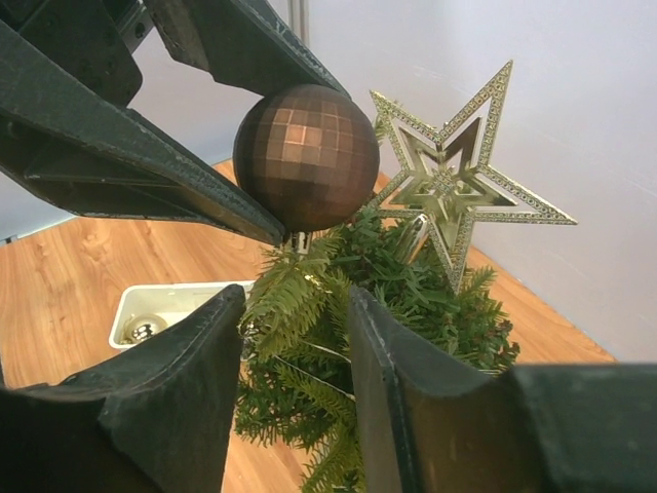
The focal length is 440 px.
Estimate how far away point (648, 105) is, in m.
0.44
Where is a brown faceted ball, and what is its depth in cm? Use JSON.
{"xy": [304, 146], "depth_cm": 12.6}
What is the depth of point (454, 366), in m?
0.08
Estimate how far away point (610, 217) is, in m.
0.52
